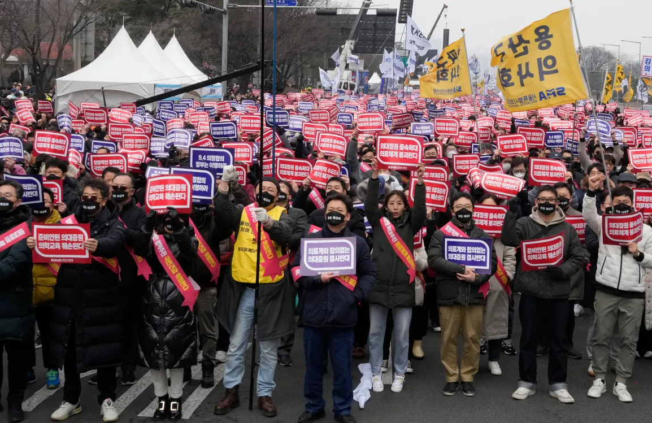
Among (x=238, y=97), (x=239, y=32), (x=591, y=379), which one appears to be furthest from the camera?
(x=239, y=32)

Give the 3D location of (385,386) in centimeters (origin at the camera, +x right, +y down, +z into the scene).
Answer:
(54, 160, 648)

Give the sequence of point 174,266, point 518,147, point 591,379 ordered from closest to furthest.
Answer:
1. point 174,266
2. point 591,379
3. point 518,147

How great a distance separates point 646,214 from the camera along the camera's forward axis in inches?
288

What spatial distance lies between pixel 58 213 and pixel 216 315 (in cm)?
164

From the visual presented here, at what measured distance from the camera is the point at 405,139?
7.67 metres

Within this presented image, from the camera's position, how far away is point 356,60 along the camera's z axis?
35.7 m

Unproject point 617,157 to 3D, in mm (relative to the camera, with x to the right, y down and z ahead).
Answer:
(5448, -1015, 13299)

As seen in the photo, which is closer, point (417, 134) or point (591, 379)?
point (591, 379)

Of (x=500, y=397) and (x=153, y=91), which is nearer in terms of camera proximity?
(x=500, y=397)

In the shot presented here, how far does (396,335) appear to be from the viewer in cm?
637

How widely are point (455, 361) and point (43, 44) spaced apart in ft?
176

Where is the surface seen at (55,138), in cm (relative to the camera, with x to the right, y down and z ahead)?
(-380, -102, 994)

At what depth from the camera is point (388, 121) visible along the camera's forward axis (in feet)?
63.0

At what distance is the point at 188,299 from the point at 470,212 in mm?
2585

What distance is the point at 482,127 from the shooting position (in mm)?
16793

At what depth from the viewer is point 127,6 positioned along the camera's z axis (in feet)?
175

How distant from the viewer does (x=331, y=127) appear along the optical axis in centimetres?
1406

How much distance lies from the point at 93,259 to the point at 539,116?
2150cm

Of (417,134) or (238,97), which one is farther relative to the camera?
(238,97)

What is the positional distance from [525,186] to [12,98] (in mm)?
21470

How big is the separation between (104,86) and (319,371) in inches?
885

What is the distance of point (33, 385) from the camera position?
6263 millimetres
